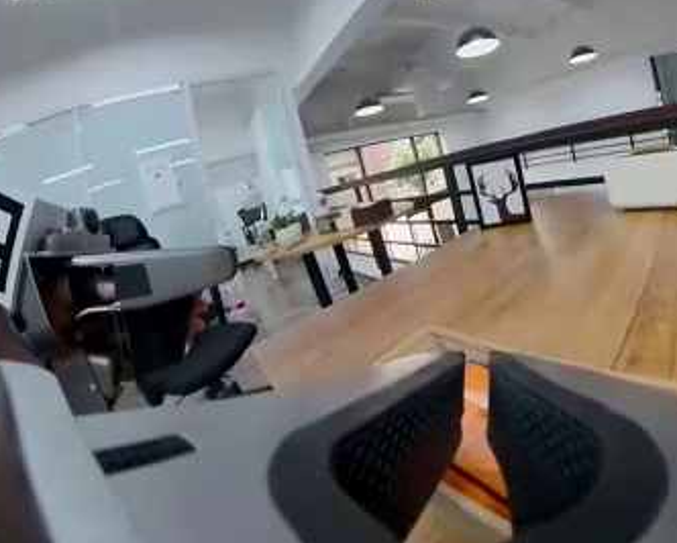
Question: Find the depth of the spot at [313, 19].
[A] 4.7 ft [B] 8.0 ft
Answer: [B] 8.0 ft

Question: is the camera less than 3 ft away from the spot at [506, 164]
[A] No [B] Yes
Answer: [B] Yes

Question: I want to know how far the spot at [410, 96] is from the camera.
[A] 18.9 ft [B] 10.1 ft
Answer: [A] 18.9 ft

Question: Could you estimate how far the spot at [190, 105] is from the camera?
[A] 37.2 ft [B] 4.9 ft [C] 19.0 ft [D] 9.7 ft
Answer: [D] 9.7 ft

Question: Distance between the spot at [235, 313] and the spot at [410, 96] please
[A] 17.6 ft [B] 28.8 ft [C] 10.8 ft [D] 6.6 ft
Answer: [A] 17.6 ft

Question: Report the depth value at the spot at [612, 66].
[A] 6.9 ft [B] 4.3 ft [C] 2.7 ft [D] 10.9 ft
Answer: [D] 10.9 ft

